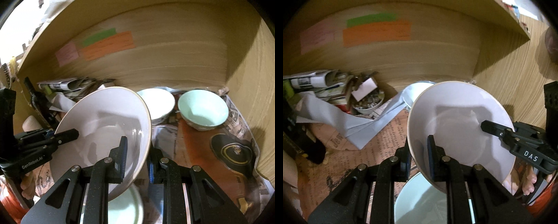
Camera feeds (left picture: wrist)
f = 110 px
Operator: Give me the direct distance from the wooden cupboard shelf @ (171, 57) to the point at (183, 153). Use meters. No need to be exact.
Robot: Close to 0.28 m.
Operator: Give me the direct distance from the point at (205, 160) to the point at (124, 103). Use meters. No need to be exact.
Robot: Close to 0.20 m.
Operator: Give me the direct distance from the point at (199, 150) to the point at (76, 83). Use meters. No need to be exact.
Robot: Close to 0.46 m.
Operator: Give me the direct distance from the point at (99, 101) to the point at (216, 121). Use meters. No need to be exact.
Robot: Close to 0.29 m.
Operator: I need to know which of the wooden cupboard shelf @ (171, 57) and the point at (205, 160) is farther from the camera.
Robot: The wooden cupboard shelf @ (171, 57) is deeper.
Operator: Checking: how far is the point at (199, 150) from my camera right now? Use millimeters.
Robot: Approximately 196 mm.
